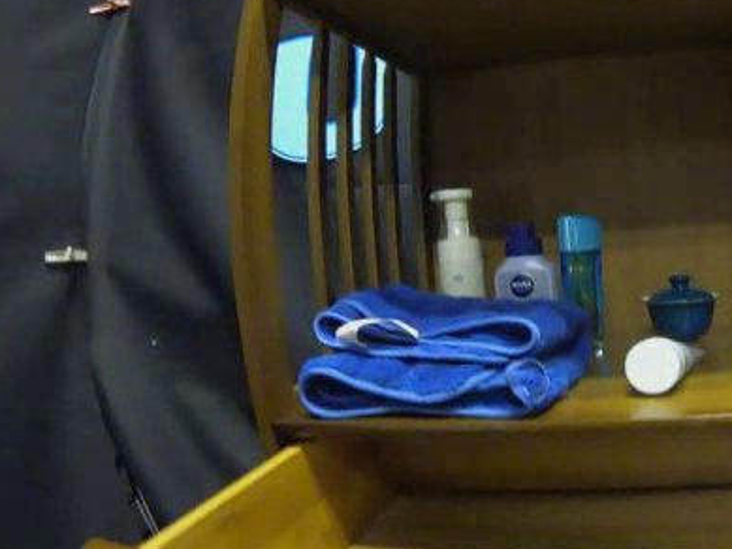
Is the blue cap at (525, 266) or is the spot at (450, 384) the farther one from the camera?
The blue cap at (525, 266).
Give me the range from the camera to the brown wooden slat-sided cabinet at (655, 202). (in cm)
61.0 centimeters.
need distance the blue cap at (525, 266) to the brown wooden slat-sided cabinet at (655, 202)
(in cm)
18.2 centimeters.
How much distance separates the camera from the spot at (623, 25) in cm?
53.2 centimeters.
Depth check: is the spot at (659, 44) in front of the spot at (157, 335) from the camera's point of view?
Yes.
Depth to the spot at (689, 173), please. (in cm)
59.2 centimeters.
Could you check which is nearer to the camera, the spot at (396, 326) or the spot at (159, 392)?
The spot at (396, 326).
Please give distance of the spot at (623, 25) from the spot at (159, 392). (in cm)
118.1 centimeters.
